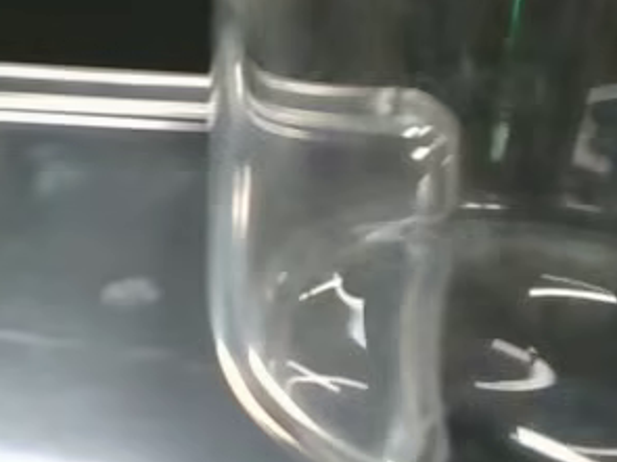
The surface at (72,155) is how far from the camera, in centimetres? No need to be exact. About 38 cm.
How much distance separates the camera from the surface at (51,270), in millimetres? I'd estimate 337 mm.
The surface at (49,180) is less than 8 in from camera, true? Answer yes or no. no
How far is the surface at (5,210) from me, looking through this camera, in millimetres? The camera is 358 mm from the surface at (5,210).
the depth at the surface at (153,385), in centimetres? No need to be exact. 30 cm.
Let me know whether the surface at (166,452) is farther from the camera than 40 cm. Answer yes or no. no
